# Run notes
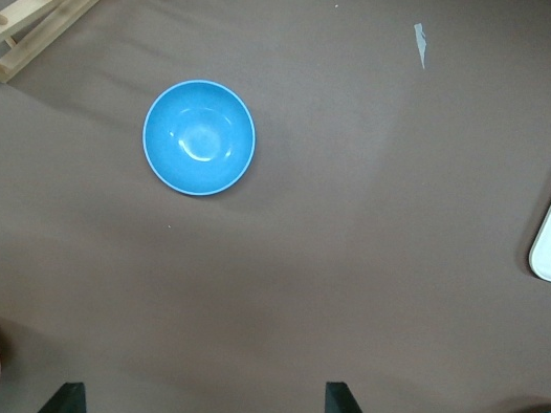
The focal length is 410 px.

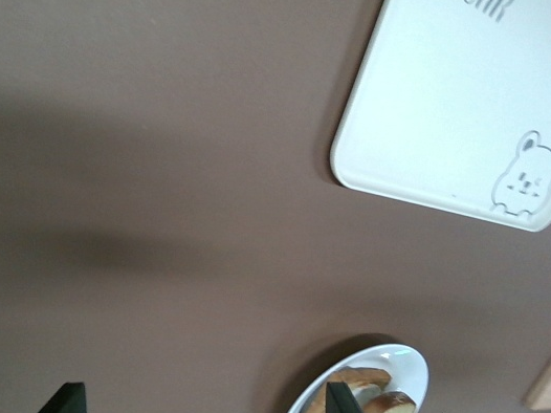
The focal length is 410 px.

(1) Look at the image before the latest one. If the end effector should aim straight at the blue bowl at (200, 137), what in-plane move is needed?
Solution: Left: 3.1 centimeters; up: 15.8 centimeters.
